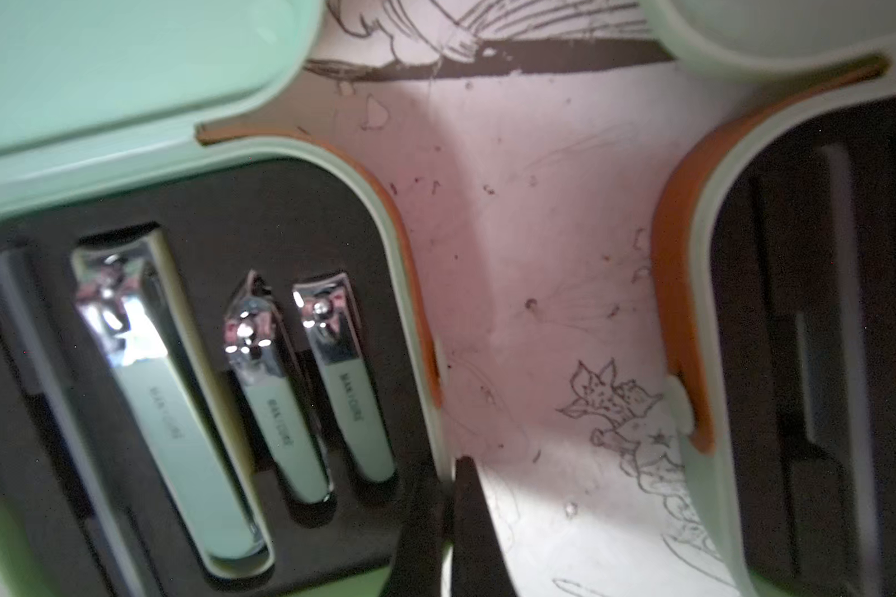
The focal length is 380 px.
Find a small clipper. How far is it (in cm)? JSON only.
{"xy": [322, 298], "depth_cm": 8.1}
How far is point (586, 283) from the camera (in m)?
0.09
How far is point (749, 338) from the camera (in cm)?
7.5
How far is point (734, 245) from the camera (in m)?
0.07
